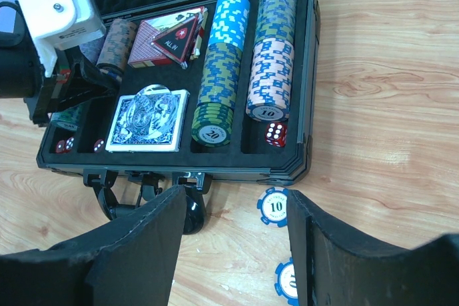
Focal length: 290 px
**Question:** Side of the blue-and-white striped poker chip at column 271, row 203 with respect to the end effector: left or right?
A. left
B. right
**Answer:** B. right

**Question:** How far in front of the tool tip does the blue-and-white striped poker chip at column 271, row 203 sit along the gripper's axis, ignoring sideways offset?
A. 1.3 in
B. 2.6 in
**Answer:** B. 2.6 in

